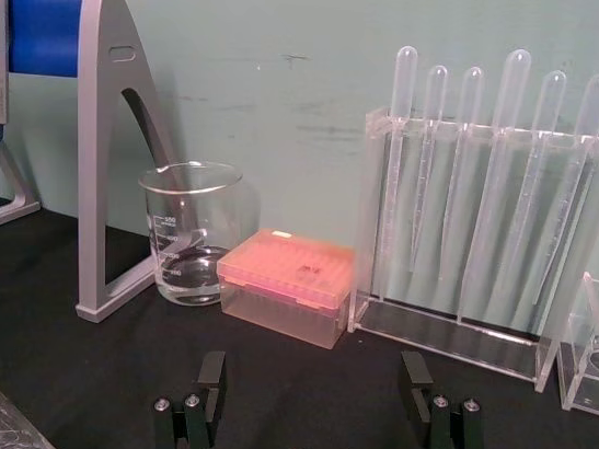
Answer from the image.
Tell me the distance between the camera and the spot at 566,198.
1: 20.3 cm
2: 32.5 cm
3: 52.1 cm
4: 83.5 cm
=> 2
What depth does the camera see the spot at 329,253 at?
1: 23.3 cm
2: 40.2 cm
=> 2
Find the depth of the spot at 8,27.
1: 8.9 cm
2: 18.1 cm
3: 37.1 cm
4: 75.8 cm
=> 3
How much distance separates the camera from the spot at 541,312?
1: 20.0 cm
2: 37.0 cm
3: 10.8 cm
=> 2
Which is nearer to us in this shot, the spot at 240,258 or the spot at 47,380?
1: the spot at 240,258
2: the spot at 47,380
=> 2
